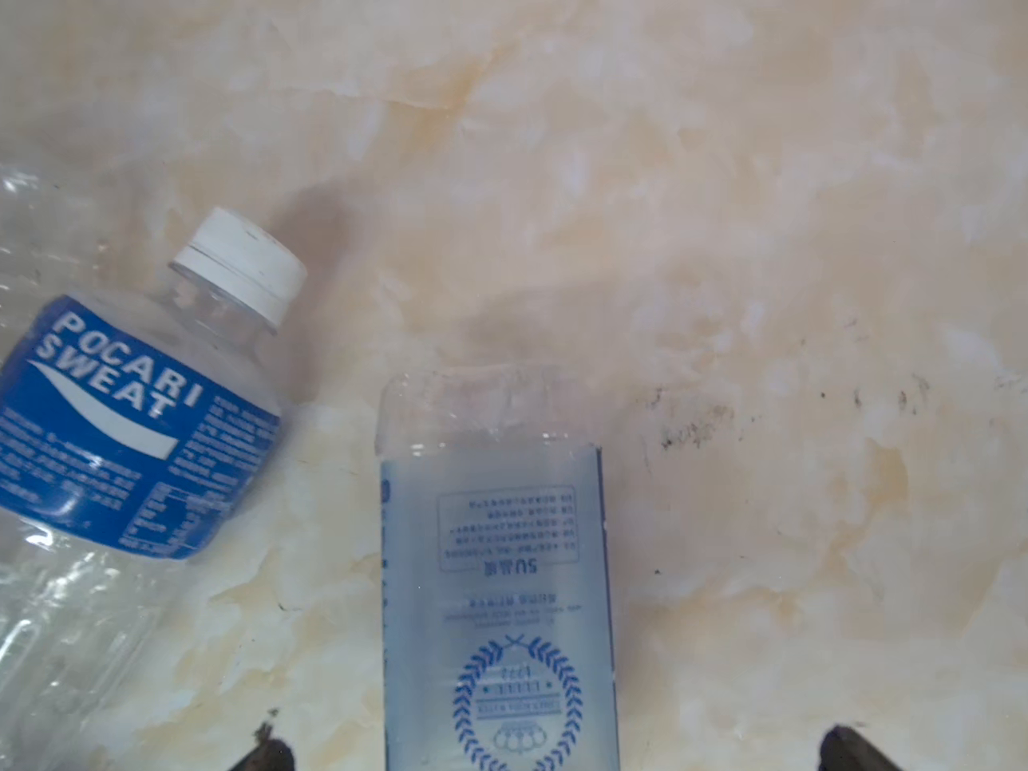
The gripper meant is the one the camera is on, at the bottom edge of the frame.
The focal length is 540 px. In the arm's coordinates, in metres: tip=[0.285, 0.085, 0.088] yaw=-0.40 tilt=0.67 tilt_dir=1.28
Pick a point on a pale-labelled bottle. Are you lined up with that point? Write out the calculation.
Pale-labelled bottle: at (500, 631)
Where the gripper would land, going straight down: (558, 724)
Offset right in the image ≈ -0.012 m
Offset up in the image ≈ 0.019 m
Image right, in the arm's axes = (cos(yaw), sin(yaw)) = (cos(-0.40), sin(-0.40)) = (0.921, -0.389)
Image up, in the arm's axes = (-sin(yaw), cos(yaw)) = (0.389, 0.921)
Move = offset right × image right + offset up × image up = -0.012 × (0.921, -0.389) + 0.019 × (0.389, 0.921) = (-0.004, 0.022) m
Target = tip + move = (0.285, 0.085) + (-0.004, 0.022) = (0.281, 0.107) m
Length of the move = √((-0.004)² + 0.022²) = 0.022 m
Lined up (within 0.02 m)? 0.022 ≥ 0.02, so no
